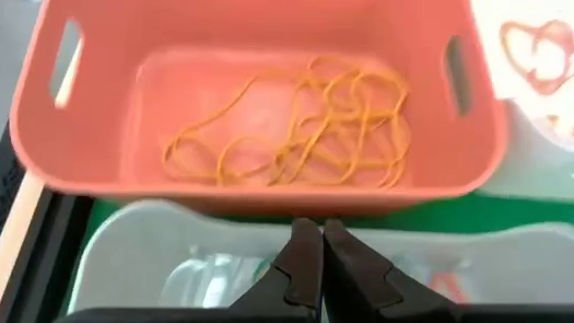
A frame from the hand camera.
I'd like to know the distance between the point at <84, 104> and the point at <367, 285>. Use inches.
About 7.1 inches.

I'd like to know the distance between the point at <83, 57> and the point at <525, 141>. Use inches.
About 8.9 inches.

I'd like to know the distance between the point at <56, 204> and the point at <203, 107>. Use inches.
About 4.0 inches.

